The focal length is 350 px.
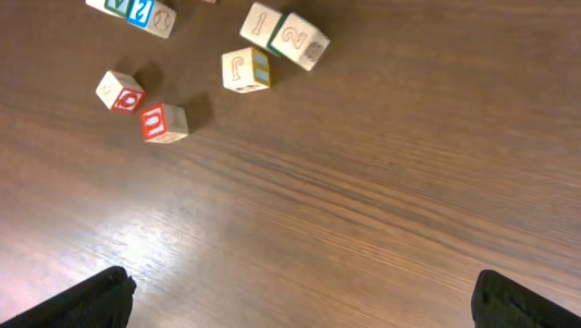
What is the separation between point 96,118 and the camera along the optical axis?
423mm

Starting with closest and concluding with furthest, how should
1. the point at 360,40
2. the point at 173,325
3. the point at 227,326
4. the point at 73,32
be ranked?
the point at 360,40, the point at 227,326, the point at 173,325, the point at 73,32

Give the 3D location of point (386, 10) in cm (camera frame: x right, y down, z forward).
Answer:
(7.8, -12.5, 28.1)

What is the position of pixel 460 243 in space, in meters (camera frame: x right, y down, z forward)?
(0.125, 0.058, 0.255)

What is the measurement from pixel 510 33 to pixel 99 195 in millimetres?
438

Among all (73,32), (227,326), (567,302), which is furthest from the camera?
(73,32)

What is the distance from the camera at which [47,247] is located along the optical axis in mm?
458

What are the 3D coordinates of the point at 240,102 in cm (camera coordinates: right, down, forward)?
(-4.7, -5.8, 33.8)

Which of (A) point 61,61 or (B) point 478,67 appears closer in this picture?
(B) point 478,67

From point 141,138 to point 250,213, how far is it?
0.16m

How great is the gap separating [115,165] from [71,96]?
4.67 inches

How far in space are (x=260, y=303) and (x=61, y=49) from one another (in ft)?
1.32

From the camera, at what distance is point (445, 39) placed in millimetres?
262

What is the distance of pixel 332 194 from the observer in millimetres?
297

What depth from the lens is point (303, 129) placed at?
310 mm

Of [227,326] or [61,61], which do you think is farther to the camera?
[61,61]

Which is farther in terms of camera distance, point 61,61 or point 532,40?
point 61,61

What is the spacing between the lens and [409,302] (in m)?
0.27

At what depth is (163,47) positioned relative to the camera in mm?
381

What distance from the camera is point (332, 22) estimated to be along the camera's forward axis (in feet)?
0.98

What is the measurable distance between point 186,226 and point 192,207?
20 mm

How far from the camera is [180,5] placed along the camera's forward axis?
372 millimetres

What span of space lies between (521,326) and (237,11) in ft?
1.11
